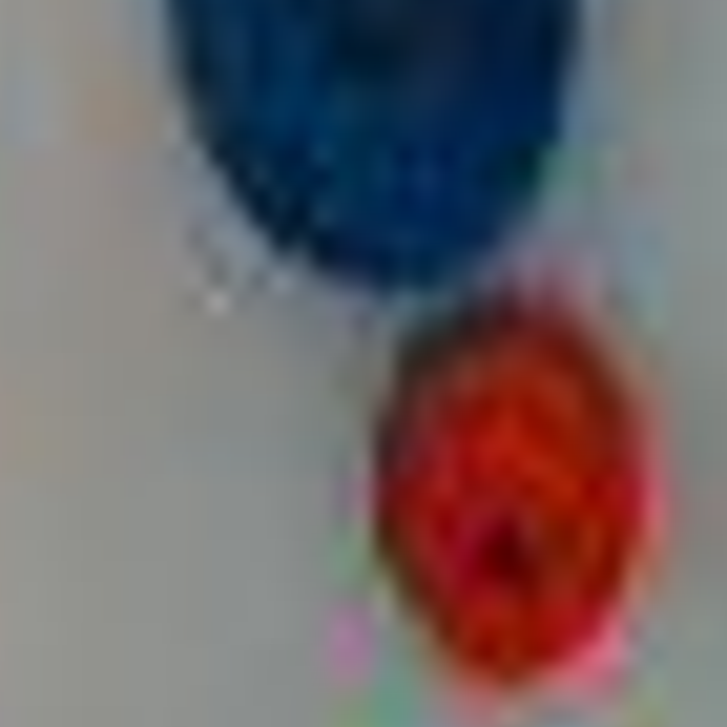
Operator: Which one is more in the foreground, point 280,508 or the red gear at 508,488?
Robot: the red gear at 508,488
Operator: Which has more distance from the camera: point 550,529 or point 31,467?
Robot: point 31,467
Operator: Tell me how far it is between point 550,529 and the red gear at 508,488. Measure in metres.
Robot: approx. 0.011 m
